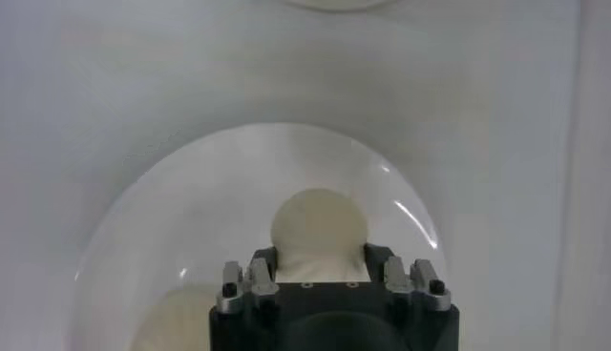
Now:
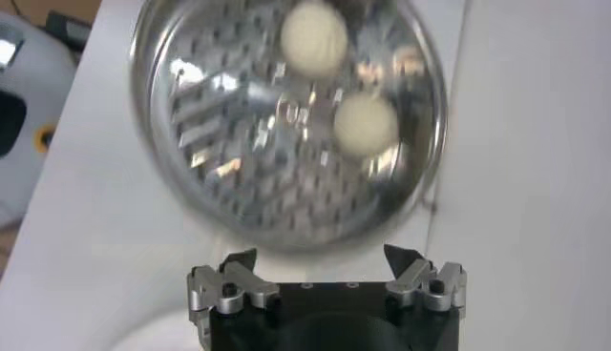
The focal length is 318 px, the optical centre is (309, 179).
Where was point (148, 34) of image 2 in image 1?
out of view
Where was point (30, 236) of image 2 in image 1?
out of view
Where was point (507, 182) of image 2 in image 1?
out of view
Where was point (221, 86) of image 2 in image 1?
out of view
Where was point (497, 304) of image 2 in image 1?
out of view
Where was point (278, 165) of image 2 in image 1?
out of view
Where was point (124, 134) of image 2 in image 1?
out of view
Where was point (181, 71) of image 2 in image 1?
out of view
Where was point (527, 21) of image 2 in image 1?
out of view
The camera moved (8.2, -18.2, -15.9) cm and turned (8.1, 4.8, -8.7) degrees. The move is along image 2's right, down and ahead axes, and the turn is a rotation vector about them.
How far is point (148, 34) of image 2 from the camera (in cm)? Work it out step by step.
Same point in image 1: out of view, so can't triangulate
Depth by eye ≈ 24.3 cm
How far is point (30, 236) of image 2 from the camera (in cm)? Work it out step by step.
Same point in image 1: out of view, so can't triangulate
Depth by eye ≈ 38.3 cm
